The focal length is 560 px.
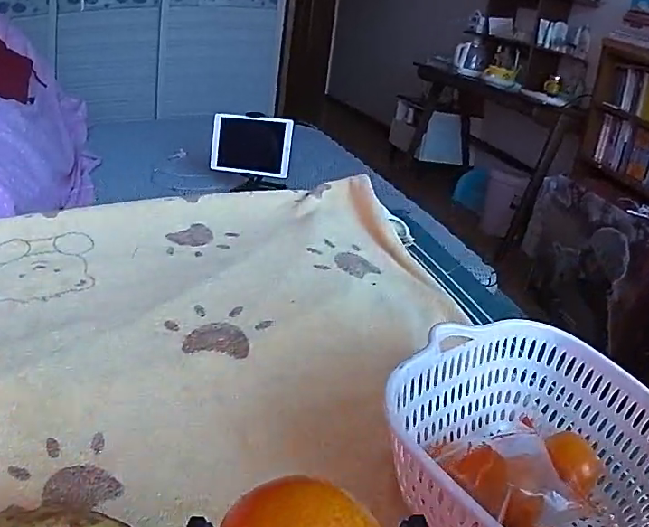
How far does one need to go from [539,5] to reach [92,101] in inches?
108.74

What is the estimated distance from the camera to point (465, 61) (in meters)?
2.704

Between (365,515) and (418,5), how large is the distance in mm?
4330

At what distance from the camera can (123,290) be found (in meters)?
0.415

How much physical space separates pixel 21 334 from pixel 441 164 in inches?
134.95

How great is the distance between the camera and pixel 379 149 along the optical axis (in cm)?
399.7

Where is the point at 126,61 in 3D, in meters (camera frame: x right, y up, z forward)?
(-1.272, 1.401, 3.400)

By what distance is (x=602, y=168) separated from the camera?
2165mm

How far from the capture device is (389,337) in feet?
1.340

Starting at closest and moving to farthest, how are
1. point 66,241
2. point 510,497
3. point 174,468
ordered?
1. point 510,497
2. point 174,468
3. point 66,241

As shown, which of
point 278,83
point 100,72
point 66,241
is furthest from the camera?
point 278,83

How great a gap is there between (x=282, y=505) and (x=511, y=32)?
3.339 m

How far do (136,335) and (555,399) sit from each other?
0.281 m

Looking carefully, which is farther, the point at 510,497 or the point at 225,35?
the point at 225,35

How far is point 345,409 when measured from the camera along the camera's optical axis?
33.5 cm

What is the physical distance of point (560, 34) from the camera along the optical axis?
2.464 meters

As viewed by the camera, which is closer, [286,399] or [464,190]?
[286,399]

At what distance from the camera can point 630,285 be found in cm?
167.1

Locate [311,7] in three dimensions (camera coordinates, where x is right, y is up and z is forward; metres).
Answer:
(-0.112, 2.654, 5.302)

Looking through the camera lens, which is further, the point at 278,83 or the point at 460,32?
the point at 278,83

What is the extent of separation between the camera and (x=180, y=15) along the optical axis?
3386 mm

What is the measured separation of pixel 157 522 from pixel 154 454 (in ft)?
0.150

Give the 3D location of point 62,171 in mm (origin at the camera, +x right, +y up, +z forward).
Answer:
(-713, 285, 1419)
